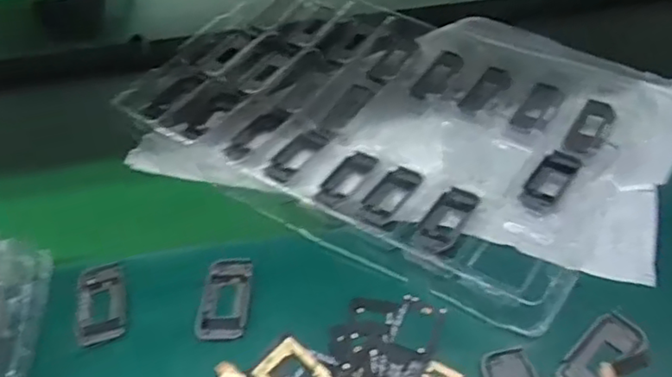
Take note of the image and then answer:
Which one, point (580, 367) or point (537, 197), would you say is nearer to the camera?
point (580, 367)

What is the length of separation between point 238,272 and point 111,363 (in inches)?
4.81

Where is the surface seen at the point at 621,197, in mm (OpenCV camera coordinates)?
(259, 9, 551)

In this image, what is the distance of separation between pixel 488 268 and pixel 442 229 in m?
0.060

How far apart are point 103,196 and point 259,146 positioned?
16.6 cm

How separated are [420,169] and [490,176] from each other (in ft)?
0.226

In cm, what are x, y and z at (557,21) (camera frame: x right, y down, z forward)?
(37.5, -28.2, 103.6)

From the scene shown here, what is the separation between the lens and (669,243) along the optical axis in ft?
1.714

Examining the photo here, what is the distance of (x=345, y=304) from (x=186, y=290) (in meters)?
0.137

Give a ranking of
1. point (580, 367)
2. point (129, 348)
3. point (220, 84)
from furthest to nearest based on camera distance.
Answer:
point (220, 84) → point (129, 348) → point (580, 367)

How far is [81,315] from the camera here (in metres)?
0.554

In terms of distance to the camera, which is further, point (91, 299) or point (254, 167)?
point (254, 167)

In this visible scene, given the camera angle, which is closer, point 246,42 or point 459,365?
point 459,365

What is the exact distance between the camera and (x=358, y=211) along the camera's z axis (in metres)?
0.577

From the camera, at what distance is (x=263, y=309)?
53.9 centimetres

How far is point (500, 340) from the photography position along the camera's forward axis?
19.58 inches

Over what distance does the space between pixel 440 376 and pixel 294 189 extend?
0.229m

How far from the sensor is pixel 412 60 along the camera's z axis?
2.374ft

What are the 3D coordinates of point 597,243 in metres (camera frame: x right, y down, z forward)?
(0.229, 0.049, 0.535)

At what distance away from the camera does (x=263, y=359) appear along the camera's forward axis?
0.511 metres

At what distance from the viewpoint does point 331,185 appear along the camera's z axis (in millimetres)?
616

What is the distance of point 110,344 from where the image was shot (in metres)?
0.533

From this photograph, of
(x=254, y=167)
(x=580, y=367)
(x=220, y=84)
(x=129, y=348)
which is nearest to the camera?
(x=580, y=367)
